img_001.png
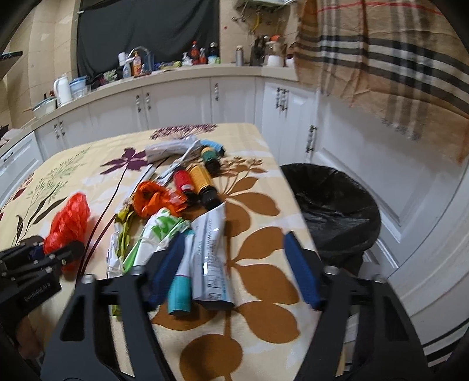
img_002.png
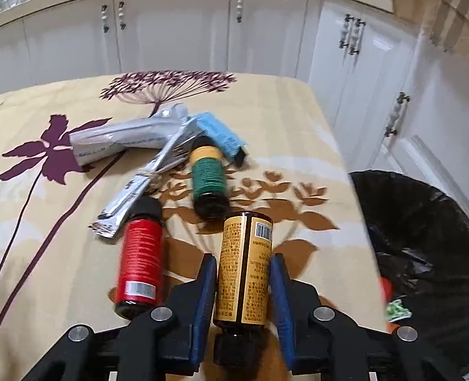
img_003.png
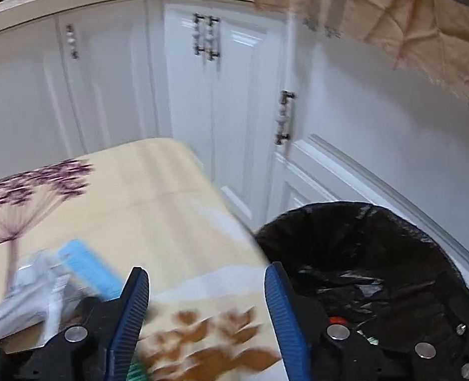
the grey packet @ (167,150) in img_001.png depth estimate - 28.1 cm.
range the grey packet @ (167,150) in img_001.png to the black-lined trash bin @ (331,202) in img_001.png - 41.2 cm.
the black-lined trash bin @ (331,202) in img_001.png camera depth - 43.5 cm.
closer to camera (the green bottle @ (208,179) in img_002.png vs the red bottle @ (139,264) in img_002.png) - The red bottle.
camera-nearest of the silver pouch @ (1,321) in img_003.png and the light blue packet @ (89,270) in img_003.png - The silver pouch.
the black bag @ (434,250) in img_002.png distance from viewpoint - 31.6 cm.
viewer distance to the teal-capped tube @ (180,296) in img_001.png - 11.0 cm.
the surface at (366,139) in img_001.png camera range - 40.0 cm.
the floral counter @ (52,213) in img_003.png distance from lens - 22.7 cm.
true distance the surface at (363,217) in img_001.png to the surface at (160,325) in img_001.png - 39.8 cm.
